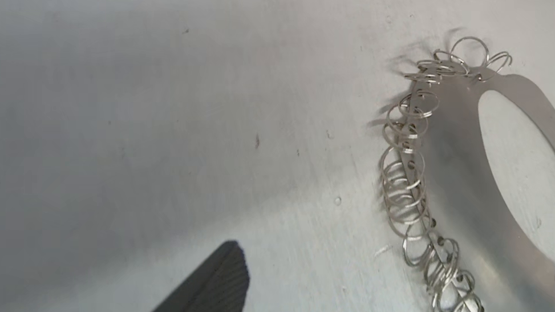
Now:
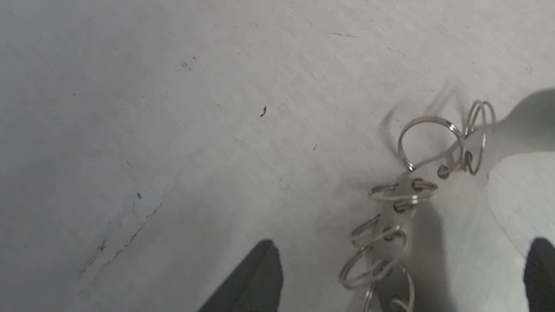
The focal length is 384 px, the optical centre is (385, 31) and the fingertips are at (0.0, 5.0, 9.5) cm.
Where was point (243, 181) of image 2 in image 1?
[369, 1]
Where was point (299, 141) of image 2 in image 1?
[405, 6]
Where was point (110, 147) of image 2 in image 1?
out of view
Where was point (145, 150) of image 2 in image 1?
out of view
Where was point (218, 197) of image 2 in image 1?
out of view
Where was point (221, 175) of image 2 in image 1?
out of view
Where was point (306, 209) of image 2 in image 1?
[393, 39]
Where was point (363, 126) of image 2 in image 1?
[438, 25]
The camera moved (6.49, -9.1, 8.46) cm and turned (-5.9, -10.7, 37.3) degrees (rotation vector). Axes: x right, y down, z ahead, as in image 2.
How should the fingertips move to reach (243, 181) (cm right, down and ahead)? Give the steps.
Same point in image 1: (369, 1)
Lens distortion: small
With the camera's turn undone = (369, 1) rotated by (5.9, 10.7, -37.3) degrees = (408, -43)
Shift in y = -43 − 181 = -224 px
Pixels from centre = -43 − 31 = -74 px
Depth = (focal length × move down − pixels from centre × move ahead) / shift = (384 × (-9.1) − (-74) × 8.46) / (-224) = (-3494.4 − (-626.04)) / (-224) = -2868.36 / (-224) = 12.8 cm
Right of the camera ≈ -4.8 cm
Down from the camera ≈ 4.7 cm
From the fingertips = (right, down, depth) − fingertips = (-4.8, 4.7, 12.8) − (0.0, 5.0, 9.5) = (-4.8, -0.3, 3.3) cm
Would closing now pinch that exact spot? no
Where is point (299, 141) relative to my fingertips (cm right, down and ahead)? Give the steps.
Same point in image 1: (405, 6)
Lens distortion: small
With the camera's turn undone = (405, 6) rotated by (5.9, 10.7, -37.3) degrees = (441, -63)
Shift in y = -63 − 141 = -204 px
Pixels from centre = -63 − 31 = -94 px
Depth = (focal length × move down − pixels from centre × move ahead) / shift = (384 × (-9.1) − (-94) × 8.46) / (-204) = (-3494.4 − (-795.24)) / (-204) = -2699.16 / (-204) = 13.2 cm
Right of the camera ≈ -3.0 cm
Down from the camera ≈ 3.6 cm
From the fingertips = (right, down, depth) − fingertips = (-3.0, 3.6, 13.2) − (0.0, 5.0, 9.5) = (-3.0, -1.4, 3.7) cm
Would closing now pinch that exact spot? no
